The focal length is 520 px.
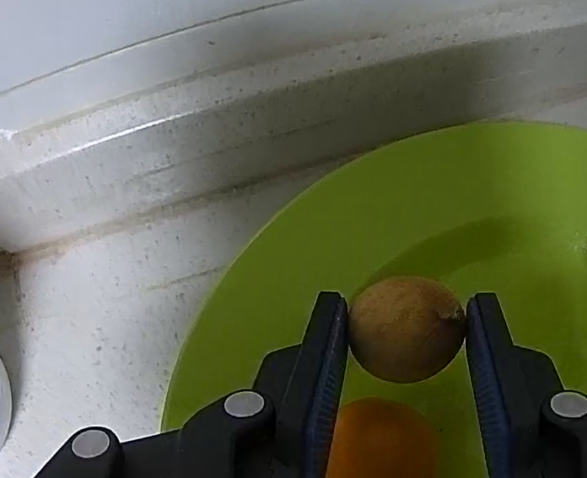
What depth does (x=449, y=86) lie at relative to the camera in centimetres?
17.0

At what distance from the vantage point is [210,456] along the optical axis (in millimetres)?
73

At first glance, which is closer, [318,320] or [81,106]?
[318,320]

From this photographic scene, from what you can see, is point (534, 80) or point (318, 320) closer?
point (318, 320)

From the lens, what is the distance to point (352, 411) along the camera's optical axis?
12.2 cm

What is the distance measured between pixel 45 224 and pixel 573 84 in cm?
21.6

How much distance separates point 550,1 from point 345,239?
0.112 metres

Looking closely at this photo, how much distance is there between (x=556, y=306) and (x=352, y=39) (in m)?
0.108

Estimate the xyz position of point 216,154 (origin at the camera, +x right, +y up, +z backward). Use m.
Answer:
(-0.026, 0.028, -0.171)

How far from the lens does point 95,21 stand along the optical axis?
0.129 metres

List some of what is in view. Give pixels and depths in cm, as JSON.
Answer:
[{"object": "green plate", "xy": [245, 278], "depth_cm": 15.1}, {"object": "small round brown fruit", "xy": [406, 328], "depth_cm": 10.9}]

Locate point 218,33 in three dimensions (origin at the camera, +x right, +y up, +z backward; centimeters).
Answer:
(-2.4, 5.9, -14.5)

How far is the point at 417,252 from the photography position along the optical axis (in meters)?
0.157

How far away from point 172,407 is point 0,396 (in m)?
0.068

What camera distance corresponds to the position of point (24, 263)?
0.187 metres

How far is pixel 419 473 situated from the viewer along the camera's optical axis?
0.369 ft

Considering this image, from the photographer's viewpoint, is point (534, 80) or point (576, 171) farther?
point (534, 80)

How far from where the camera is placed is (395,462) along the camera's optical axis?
11.2 centimetres
